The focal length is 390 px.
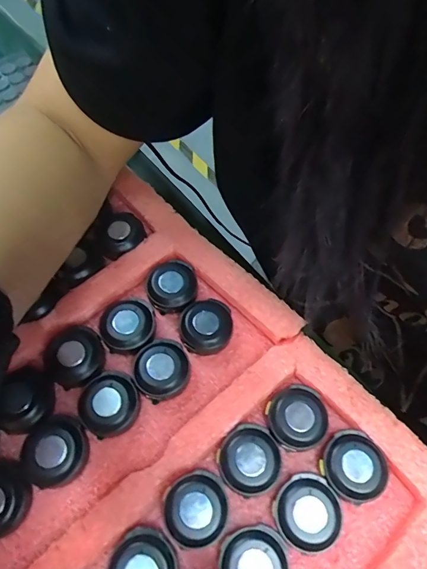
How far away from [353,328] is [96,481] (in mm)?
172

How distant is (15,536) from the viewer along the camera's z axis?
0.175m

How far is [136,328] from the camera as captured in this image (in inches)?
8.30

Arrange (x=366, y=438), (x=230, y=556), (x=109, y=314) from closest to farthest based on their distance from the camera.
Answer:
(x=230, y=556) → (x=366, y=438) → (x=109, y=314)

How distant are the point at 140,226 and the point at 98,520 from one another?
0.156m

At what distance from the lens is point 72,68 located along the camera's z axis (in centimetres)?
18.3

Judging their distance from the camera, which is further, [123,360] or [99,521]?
[123,360]

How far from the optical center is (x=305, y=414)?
19.1 centimetres

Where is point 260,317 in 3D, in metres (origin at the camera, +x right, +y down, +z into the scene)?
(0.025, 0.018, 0.214)

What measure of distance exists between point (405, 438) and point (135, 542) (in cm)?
13.1

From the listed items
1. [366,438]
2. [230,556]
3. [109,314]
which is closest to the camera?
[230,556]

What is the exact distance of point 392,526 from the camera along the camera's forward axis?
179 millimetres

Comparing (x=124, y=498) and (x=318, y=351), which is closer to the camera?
(x=124, y=498)

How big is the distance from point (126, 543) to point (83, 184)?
0.573ft

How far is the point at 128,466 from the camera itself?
190mm

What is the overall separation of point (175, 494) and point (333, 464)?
0.074 m

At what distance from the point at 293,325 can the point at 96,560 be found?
13.9 cm

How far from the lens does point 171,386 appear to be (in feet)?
0.651

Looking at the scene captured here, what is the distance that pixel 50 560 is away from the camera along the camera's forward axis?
0.537ft

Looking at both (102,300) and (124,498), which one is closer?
(124,498)

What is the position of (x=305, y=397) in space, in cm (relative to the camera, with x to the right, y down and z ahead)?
(4.6, 5.6, 19.6)

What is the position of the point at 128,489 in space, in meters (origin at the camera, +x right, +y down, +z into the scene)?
(-0.038, 0.092, 0.176)

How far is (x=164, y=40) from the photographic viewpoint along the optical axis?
0.188 metres
